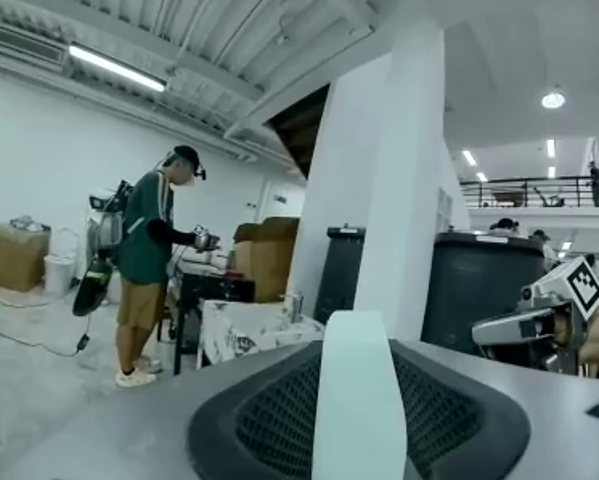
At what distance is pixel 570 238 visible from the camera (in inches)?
156.05

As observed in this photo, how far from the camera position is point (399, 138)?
94.5 cm

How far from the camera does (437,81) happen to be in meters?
0.97

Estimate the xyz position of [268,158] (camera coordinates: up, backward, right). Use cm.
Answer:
(137.1, -400.0, -53.9)

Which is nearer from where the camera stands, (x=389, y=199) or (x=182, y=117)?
(x=389, y=199)

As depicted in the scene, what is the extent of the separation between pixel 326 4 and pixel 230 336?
7.186ft

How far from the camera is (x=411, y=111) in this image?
0.91 meters

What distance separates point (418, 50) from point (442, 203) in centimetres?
210.2

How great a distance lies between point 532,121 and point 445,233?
738.5cm

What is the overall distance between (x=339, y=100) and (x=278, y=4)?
93.6 cm

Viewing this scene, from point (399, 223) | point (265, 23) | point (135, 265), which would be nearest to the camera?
point (399, 223)

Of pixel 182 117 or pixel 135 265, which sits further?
pixel 182 117

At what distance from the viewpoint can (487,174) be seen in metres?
6.87

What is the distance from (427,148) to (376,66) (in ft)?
4.25

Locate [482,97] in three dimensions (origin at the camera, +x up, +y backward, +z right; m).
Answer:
(3.795, -4.601, 4.680)

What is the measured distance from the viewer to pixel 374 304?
0.91 meters

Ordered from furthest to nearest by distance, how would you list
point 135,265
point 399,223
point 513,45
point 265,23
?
point 513,45
point 265,23
point 135,265
point 399,223

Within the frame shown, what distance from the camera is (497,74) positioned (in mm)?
3791

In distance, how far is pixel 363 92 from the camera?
1.69m

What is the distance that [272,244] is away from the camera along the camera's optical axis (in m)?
1.88

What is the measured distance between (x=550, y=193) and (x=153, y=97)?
9.26 m

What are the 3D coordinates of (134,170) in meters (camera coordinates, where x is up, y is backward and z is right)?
(0.977, -3.331, -2.503)

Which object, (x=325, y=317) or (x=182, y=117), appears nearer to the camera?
(x=325, y=317)
